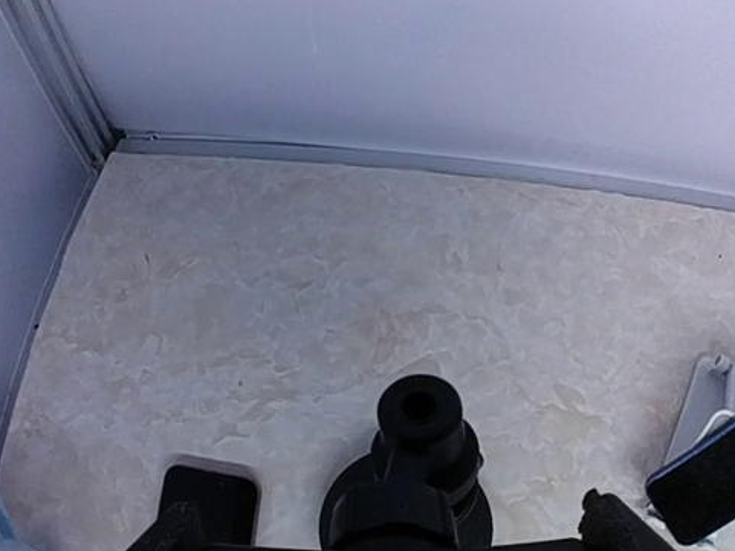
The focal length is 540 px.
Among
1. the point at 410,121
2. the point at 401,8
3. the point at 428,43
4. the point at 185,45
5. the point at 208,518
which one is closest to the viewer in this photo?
the point at 208,518

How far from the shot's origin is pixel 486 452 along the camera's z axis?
36.4 cm

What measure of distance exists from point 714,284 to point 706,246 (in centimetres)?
4.1

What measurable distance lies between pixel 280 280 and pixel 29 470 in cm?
26.3

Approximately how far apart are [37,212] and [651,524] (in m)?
0.59

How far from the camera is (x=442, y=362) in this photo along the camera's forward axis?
0.40 meters

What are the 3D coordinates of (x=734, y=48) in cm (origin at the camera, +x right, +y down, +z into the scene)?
(29.7, -18.5, 34.1)

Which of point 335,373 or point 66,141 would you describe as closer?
point 335,373

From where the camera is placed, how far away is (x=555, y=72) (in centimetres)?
40.7

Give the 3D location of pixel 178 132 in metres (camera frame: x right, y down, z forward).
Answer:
(-0.201, -0.150, 0.533)

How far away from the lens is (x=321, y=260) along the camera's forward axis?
0.44 meters

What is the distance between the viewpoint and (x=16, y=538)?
0.966 ft

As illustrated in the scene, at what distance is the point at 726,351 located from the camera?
39.2 cm

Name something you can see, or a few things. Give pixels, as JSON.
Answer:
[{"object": "clamp", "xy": [420, 428]}]

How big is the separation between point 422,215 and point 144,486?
12.36 inches

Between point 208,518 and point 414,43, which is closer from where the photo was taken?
point 208,518

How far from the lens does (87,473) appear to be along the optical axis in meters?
0.36

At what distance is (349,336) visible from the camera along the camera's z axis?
0.41 meters
